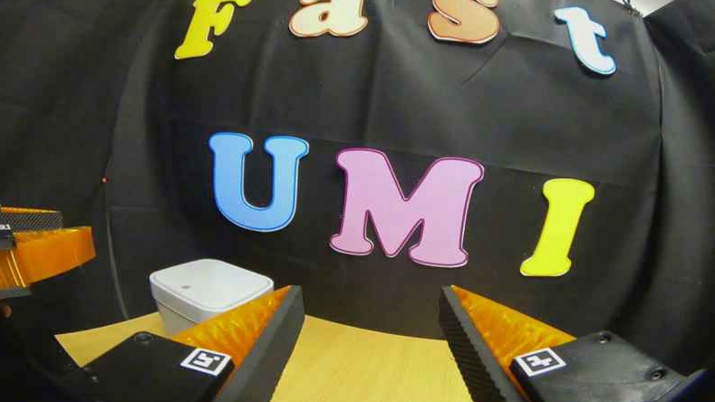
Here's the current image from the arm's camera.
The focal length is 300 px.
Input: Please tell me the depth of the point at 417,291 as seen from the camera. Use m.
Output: Depth: 0.697 metres.
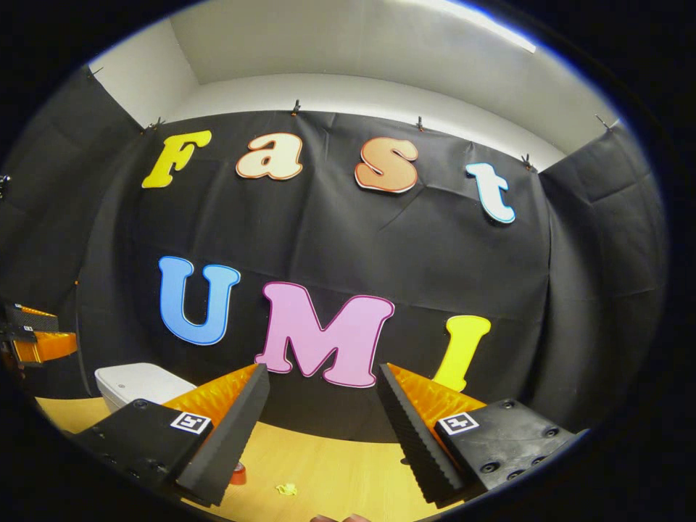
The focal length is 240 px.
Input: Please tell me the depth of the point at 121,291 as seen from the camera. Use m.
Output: Depth: 0.486 metres.
